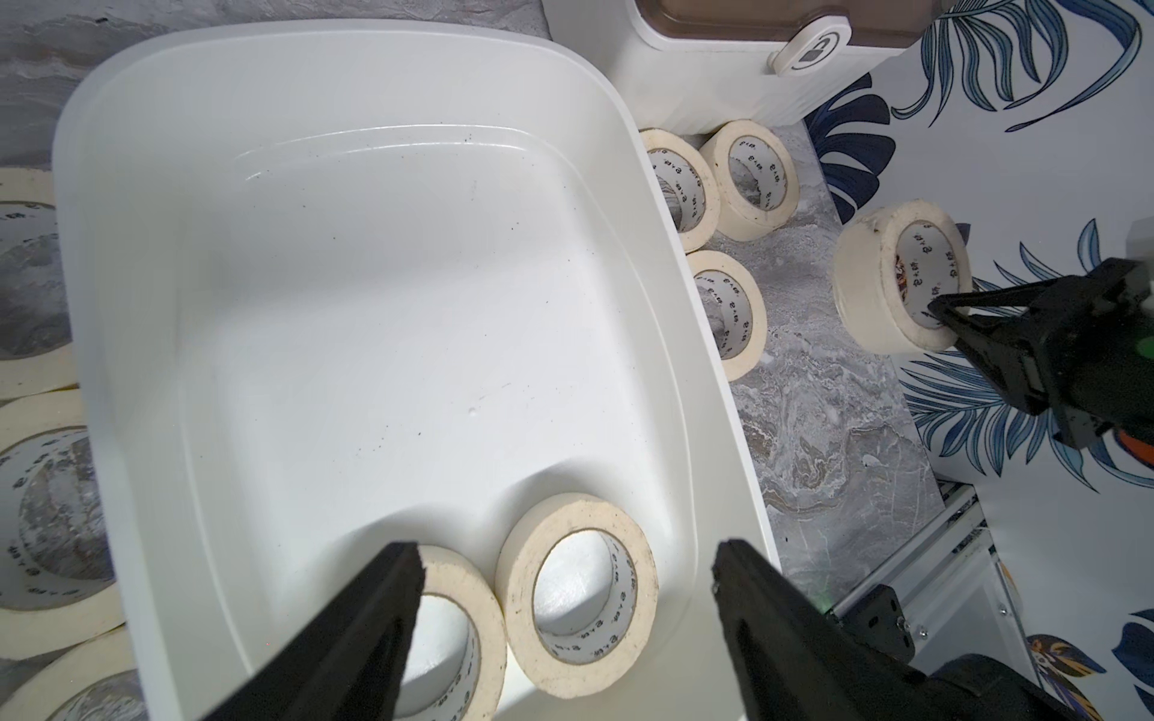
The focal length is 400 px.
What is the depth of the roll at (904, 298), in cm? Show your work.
Physical span: about 11.2 cm
Endpoints: (891, 206), (912, 352)
Span in pixels = sqrt((912 - 891)^2 + (352 - 206)^2) = 148 px
Depth = focal length * physical span / span in pixels = 400 * 11.2 / 148 = 30.3 cm
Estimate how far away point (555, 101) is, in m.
0.32
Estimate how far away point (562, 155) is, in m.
0.36
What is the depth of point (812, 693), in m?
0.06
